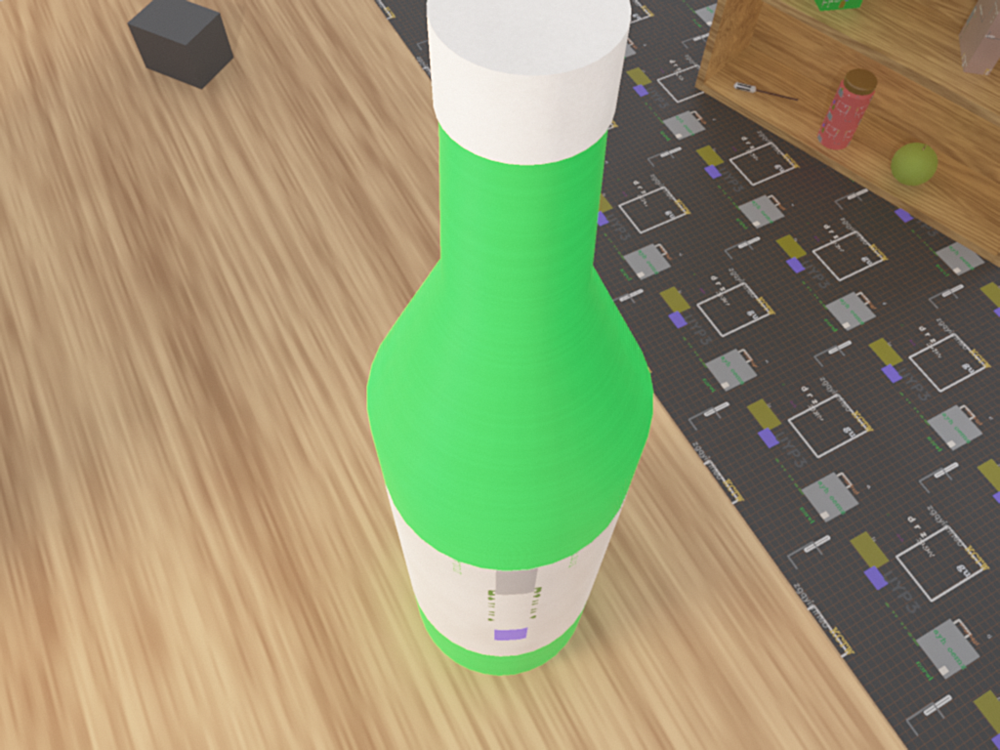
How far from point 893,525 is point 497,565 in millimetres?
1162

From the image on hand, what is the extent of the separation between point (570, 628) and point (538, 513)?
0.521ft

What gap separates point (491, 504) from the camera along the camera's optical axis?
19.9 centimetres

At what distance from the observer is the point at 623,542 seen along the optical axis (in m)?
0.395

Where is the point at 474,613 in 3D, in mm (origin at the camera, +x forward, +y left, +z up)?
(280, 9, -80)

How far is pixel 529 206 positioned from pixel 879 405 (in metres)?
1.332

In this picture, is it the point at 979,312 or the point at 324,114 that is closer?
the point at 324,114

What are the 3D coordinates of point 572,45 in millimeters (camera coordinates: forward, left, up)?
(119, -10, 47)

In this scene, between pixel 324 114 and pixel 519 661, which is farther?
pixel 324 114

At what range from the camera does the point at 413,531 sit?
240mm

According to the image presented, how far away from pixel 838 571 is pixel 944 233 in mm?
697

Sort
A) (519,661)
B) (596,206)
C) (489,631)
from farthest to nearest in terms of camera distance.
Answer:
(519,661) → (489,631) → (596,206)

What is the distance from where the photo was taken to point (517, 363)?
175 mm

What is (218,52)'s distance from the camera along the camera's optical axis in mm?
546

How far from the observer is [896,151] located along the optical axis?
1.524m

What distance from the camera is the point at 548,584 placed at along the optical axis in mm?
253

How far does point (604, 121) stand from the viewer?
0.430 ft
